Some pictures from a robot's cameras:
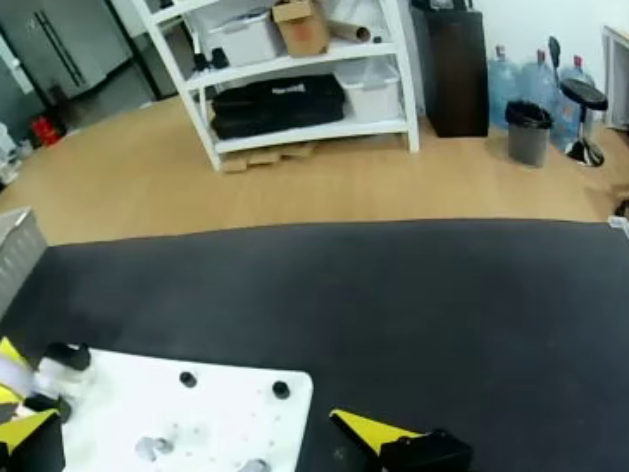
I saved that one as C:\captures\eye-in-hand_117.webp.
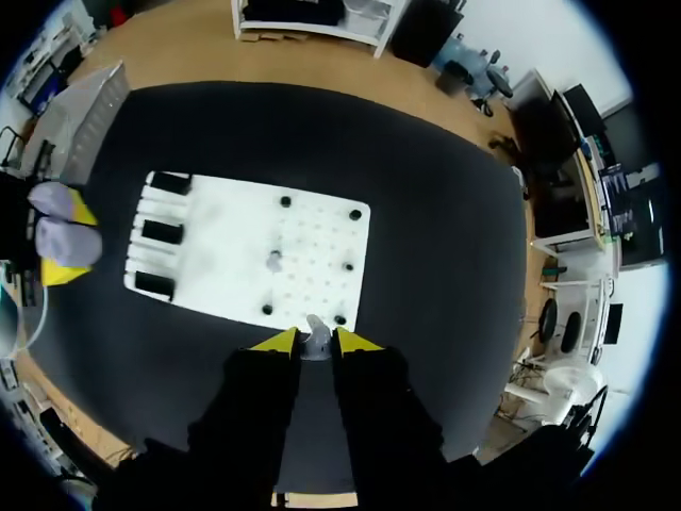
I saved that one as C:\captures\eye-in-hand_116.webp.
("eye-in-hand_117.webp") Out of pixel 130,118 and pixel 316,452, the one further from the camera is pixel 130,118.
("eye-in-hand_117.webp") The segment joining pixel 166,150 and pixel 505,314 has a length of 267.8 cm.
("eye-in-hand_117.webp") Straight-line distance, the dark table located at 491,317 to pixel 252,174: 184.4 cm.
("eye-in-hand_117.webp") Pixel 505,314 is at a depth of 28.5 cm.
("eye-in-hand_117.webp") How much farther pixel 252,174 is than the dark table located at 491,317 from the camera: 172.9 cm.
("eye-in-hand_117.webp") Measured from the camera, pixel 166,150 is 254.1 cm away.
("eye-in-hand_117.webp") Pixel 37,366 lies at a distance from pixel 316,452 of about 33.2 cm.
